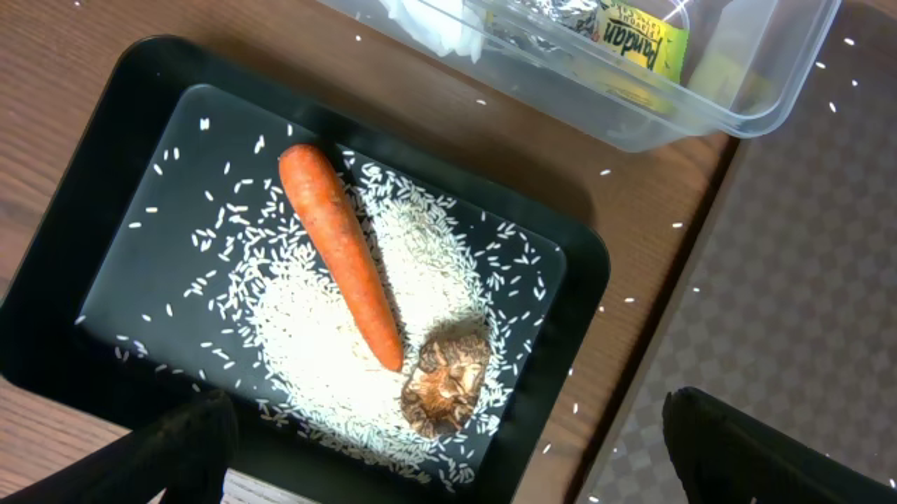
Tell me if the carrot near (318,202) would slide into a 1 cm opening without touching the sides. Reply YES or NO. NO.
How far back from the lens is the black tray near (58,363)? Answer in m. Around 0.241 m.
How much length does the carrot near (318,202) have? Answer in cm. Looks like 13.3 cm.
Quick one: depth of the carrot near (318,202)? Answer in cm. Depth: 24.0 cm.
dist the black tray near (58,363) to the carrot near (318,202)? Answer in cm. 16.5 cm
